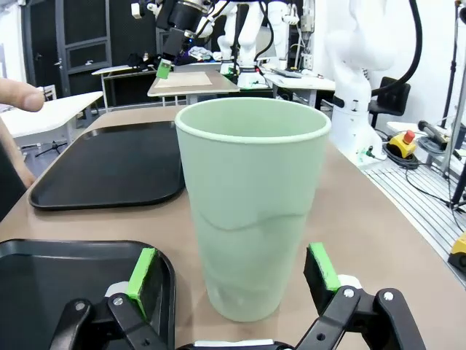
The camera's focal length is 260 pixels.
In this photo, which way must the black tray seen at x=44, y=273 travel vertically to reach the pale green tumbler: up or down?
up

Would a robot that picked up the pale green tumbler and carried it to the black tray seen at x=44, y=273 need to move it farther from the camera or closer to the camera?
farther

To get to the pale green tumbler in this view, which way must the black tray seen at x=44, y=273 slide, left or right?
right

